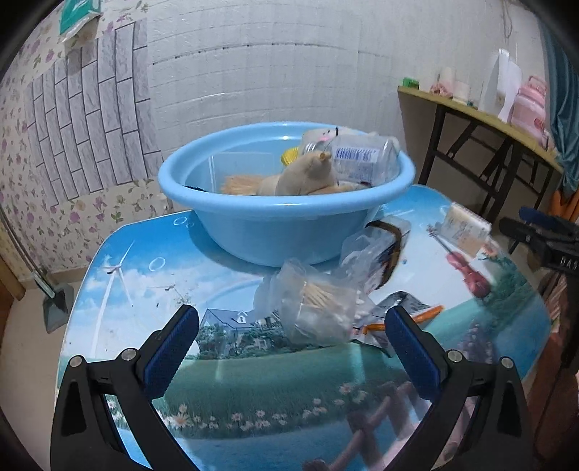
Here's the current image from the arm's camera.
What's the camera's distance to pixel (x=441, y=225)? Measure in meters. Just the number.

0.246

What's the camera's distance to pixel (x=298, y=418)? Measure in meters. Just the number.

0.109

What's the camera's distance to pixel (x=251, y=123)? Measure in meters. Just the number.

0.652

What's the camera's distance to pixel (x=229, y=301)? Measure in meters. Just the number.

0.182

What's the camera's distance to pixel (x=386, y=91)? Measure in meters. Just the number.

0.652

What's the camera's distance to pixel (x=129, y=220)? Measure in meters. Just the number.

0.738

